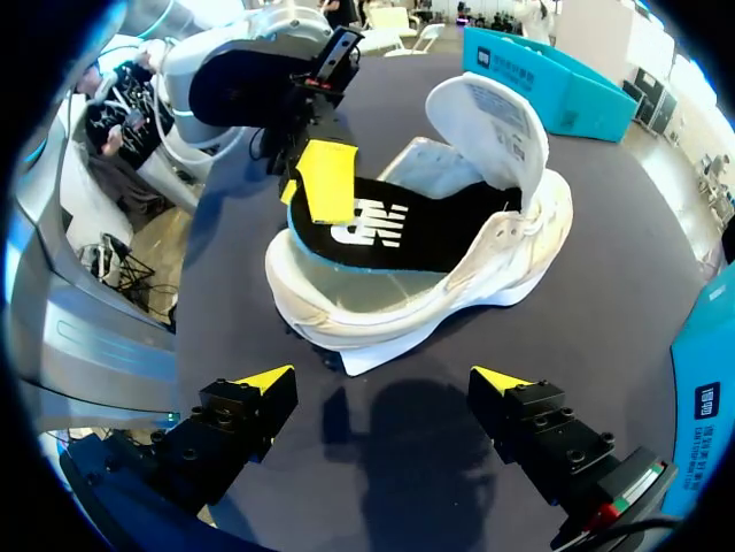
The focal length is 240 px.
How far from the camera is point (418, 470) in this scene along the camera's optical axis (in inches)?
6.03

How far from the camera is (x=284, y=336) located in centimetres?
21.1

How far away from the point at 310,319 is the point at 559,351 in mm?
214

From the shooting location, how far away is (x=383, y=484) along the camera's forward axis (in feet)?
0.49

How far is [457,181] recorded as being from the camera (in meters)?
0.14

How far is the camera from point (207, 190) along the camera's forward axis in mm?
328

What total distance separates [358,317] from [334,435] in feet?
0.42

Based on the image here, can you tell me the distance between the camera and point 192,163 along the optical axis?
3.287 feet

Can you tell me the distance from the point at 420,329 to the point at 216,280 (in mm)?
247

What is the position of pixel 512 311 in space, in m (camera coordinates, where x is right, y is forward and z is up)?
(0.117, 0.197, -0.026)

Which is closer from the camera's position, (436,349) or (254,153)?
(436,349)

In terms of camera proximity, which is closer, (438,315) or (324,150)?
(324,150)

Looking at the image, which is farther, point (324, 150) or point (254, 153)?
point (254, 153)

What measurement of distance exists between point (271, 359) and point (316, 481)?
0.405ft

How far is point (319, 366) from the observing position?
0.20 m

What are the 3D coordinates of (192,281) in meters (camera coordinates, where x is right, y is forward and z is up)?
(-0.259, 0.253, 0.002)

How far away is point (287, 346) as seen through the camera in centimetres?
20.7

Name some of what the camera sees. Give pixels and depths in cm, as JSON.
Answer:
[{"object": "insole", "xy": [391, 225], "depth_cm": 13.0}]
